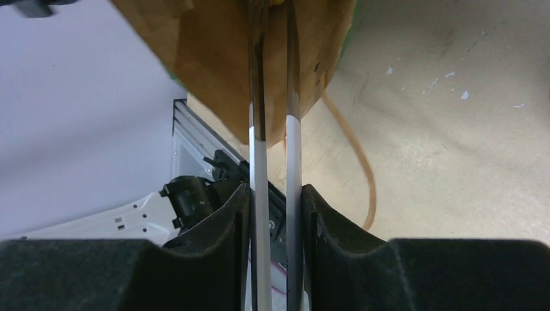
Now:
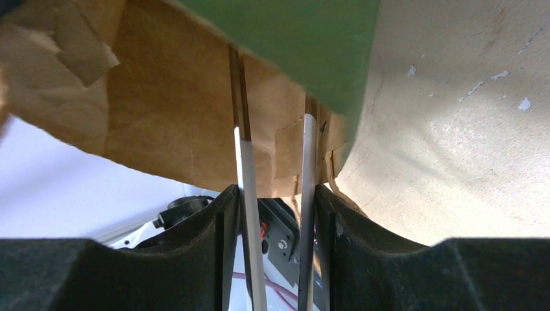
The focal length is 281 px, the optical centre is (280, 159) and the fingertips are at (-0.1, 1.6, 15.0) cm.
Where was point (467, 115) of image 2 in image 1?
[427, 104]
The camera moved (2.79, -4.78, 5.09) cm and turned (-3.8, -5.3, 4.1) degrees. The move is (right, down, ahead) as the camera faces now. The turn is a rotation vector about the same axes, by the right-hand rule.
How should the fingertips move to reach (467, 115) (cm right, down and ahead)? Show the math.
Same point in image 1: (427, 104)
Lens distortion: small
Without the rotation = (427, 104) rotated by (3.8, 5.3, -4.1) degrees = (459, 69)
Shift in y = 69 − 115 = -46 px
Pixels from centre = 69 − 159 = -90 px
Depth = (focal length × move down − pixels from centre × move ahead) / shift = (281 × (-4.78) − (-90) × 5.09) / (-46) = (-1343.18 − (-458.1)) / (-46) = -885.08 / (-46) = 19.2 cm
Right of the camera ≈ 13.0 cm
Down from the camera ≈ -3.0 cm
Offset = (right, down, depth) − fingertips = (13.0, -3.0, 19.2) − (-0.1, 1.6, 15.0) = (13.1, -4.6, 4.2) cm
Would closing now pinch that exact spot? no
